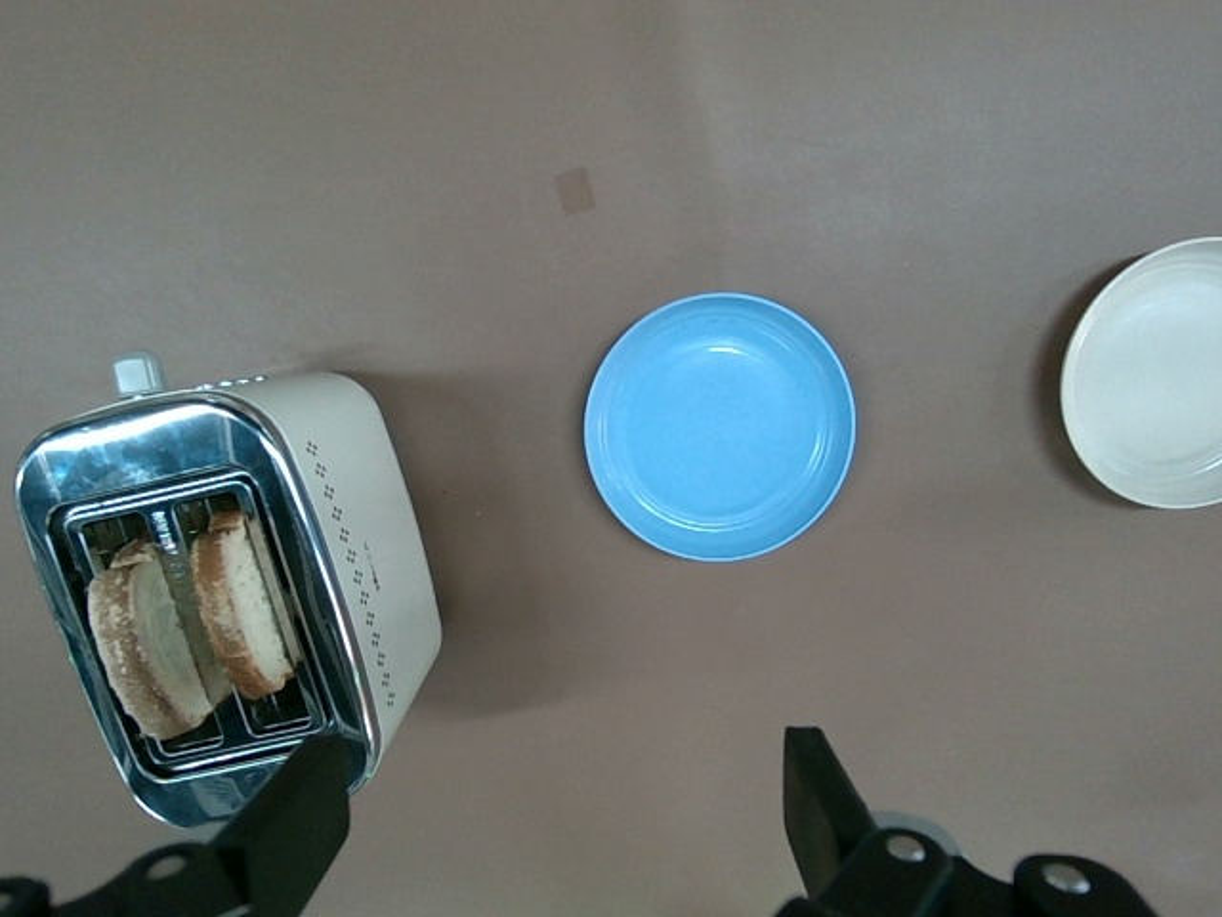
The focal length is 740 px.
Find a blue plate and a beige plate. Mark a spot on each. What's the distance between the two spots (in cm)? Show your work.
Blue plate: pixel (718, 425), depth ≈ 55.5 cm
Beige plate: pixel (1158, 373), depth ≈ 54.3 cm
Difference across the image ≈ 32.7 cm
Depth difference = 55.5 − 54.3 = 1.2 cm
Distance = √(difference across the image² + depth difference²) = √(32.7² + 1.2²) = 32.7 cm
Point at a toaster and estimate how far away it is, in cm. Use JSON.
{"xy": [369, 516], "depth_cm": 46.9}
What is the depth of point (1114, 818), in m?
0.631
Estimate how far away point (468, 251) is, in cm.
53.9
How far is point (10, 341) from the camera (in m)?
0.547
